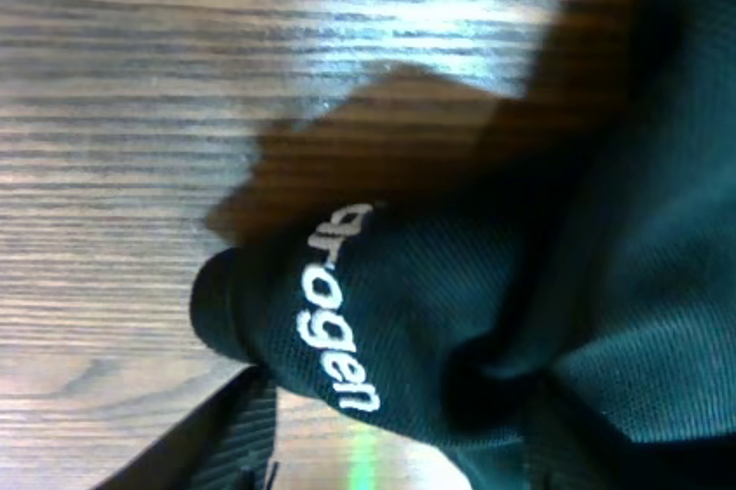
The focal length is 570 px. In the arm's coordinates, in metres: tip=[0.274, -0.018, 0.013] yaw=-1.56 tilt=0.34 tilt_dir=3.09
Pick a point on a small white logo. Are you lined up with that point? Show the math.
Small white logo: pixel (323, 326)
Going straight down, the gripper lands at: (400, 397)
Error right in the picture ≈ -0.012 m
Error up in the picture ≈ 0.015 m
Picture right, in the arm's axes = (cos(yaw), sin(yaw)) = (cos(-1.56), sin(-1.56)) = (0.011, -1.000)
Picture up, in the arm's axes = (-sin(yaw), cos(yaw)) = (1.000, 0.011)
Move = error right × picture right + error up × picture up = -0.012 × (0.011, -1.000) + 0.015 × (1.000, 0.011) = (0.015, 0.012) m
Goal = tip + move = (0.274, -0.018) + (0.015, 0.012) = (0.289, -0.006) m
Length of the move = √(0.015² + 0.012²) = 0.019 m
Lined up (within 0.02 m)? 0.019 < 0.02, so yes
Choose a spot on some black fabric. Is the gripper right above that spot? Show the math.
Black fabric: pixel (695, 271)
Going straight down, the gripper lands at: (400, 397)
Error right in the picture ≈ 0.041 m
Error up in the picture ≈ 0.028 m
Picture right, in the arm's axes = (cos(yaw), sin(yaw)) = (cos(-1.56), sin(-1.56)) = (0.011, -1.000)
Picture up, in the arm's axes = (-sin(yaw), cos(yaw)) = (1.000, 0.011)
Move = error right × picture right + error up × picture up = 0.041 × (0.011, -1.000) + 0.028 × (1.000, 0.011) = (0.028, -0.041) m
Goal = tip + move = (0.274, -0.018) + (0.028, -0.041) = (0.302, -0.059) m
Length of the move = √(0.028² + (-0.041)²) = 0.050 m
Lined up (within 0.02 m)? 0.050 ≥ 0.02, so no
